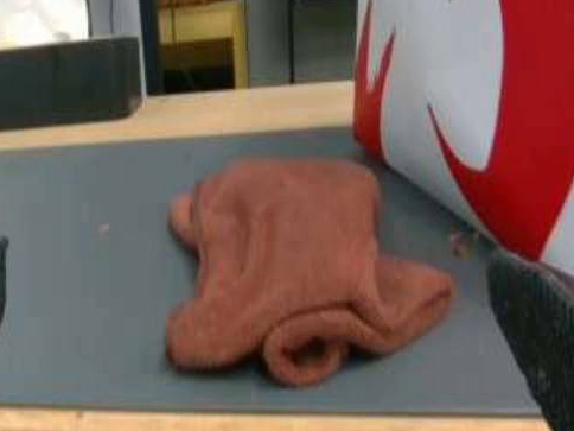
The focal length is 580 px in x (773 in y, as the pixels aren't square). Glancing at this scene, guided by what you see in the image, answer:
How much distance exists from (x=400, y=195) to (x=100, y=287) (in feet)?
0.683

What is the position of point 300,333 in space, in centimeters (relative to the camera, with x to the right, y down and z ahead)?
(0.4, 3.5, 23.1)

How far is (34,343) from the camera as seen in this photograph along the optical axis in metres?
0.265

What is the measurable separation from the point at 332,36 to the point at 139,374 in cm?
257.5

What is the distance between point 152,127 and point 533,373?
0.591 meters

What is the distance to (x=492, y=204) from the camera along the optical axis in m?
0.318

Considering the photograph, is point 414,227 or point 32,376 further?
point 414,227

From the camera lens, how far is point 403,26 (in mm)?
381

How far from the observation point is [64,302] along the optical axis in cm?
30.0

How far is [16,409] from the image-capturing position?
22.8 centimetres

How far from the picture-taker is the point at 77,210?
1.380 ft

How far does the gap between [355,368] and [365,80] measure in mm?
250

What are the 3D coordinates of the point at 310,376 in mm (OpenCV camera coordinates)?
(8, 49, 234)

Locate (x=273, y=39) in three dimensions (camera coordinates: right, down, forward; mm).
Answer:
(-79, -633, 2814)

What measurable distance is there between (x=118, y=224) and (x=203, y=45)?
2.129 meters

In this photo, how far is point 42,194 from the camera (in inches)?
18.36

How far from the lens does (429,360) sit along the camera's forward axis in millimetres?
248

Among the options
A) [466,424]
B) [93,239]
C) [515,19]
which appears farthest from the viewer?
[93,239]

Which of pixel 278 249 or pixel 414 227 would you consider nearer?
pixel 278 249

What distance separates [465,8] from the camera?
0.318 metres

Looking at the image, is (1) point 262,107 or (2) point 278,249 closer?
(2) point 278,249

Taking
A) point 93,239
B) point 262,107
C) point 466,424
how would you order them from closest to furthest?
point 466,424 → point 93,239 → point 262,107

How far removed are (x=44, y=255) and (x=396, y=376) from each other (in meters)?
0.232
